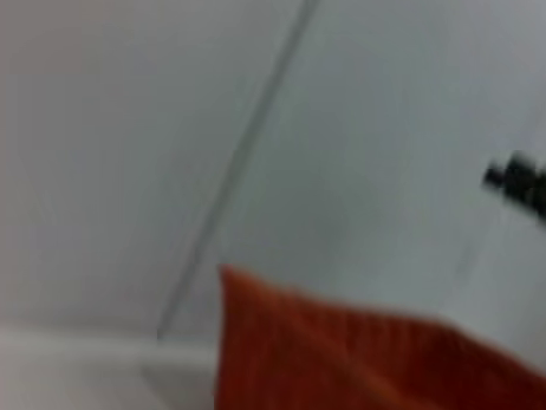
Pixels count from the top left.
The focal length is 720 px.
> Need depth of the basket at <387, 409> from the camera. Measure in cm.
The basket at <387, 409> sits about 44 centimeters away.
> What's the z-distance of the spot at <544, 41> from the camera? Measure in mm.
Around 773 millimeters.
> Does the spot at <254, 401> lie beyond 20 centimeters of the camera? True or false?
True
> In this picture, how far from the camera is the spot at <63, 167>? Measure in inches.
Maybe 20 inches.
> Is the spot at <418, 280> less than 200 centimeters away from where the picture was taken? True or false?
True
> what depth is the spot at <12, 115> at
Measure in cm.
48 centimeters.
